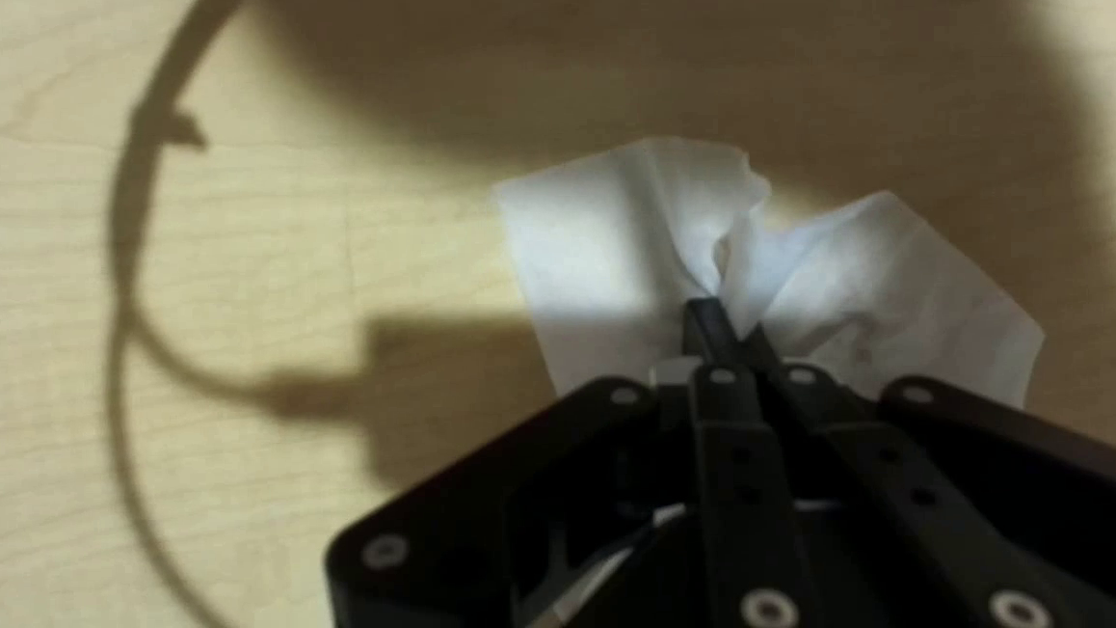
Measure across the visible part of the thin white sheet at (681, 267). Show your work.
True span ≈ 11.5 cm
Endpoints: (513, 263), (988, 276)
Span in the image = √((988 - 513)² + (276 - 263)²) = 475 px
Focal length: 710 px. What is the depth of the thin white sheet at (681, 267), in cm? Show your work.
Depth = focal length × true span / span in the image = 710 × 11.5 / 475 = 17.2 cm
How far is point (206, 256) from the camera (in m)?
0.183
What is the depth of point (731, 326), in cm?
15.4
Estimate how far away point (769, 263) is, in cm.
16.6
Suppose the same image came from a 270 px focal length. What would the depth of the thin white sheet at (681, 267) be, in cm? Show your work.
Depth = focal length × true span / span in the image = 270 × 11.5 / 475 = 6.5 cm
